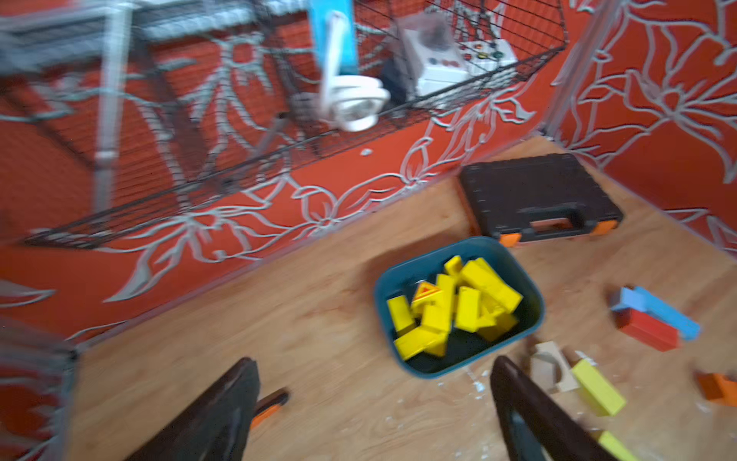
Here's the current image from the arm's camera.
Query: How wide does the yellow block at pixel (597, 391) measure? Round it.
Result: About 4 centimetres.
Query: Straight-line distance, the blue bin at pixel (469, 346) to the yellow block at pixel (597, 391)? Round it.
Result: Somewhere around 16 centimetres.
